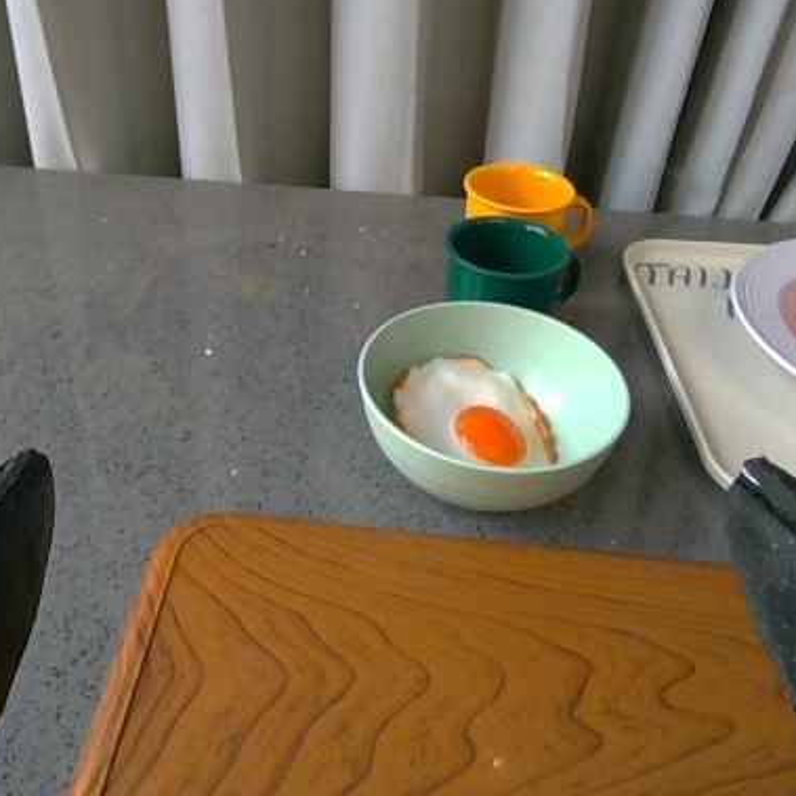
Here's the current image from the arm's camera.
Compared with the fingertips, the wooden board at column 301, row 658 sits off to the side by 1.1 cm left.
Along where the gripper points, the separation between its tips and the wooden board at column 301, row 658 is 13.2 cm.
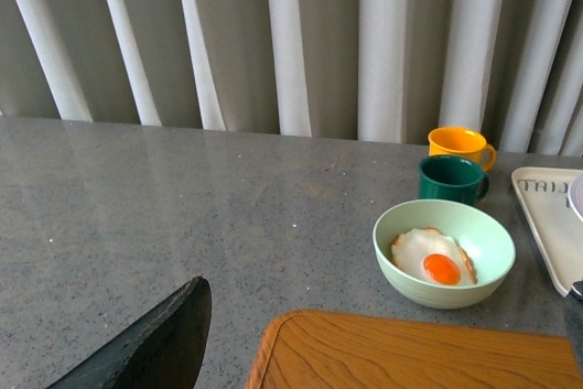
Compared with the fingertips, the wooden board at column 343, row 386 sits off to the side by 0.9 cm left.
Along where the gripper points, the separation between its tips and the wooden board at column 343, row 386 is 13.3 cm.
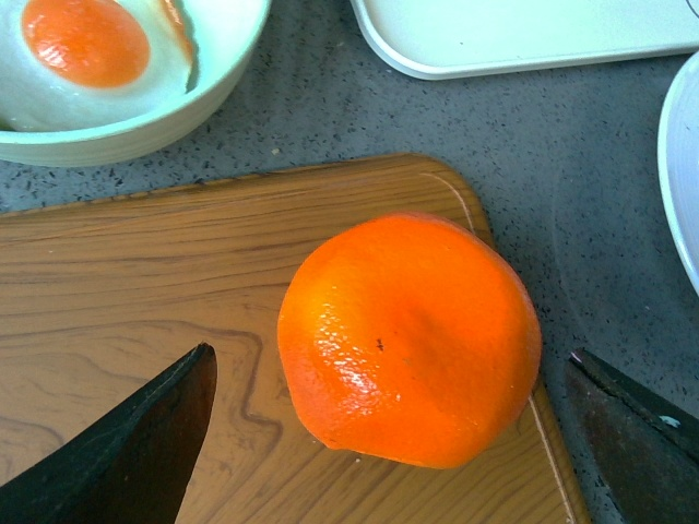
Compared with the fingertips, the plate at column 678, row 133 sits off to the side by 14.9 cm right.
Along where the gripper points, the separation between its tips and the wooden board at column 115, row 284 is 4.8 cm.
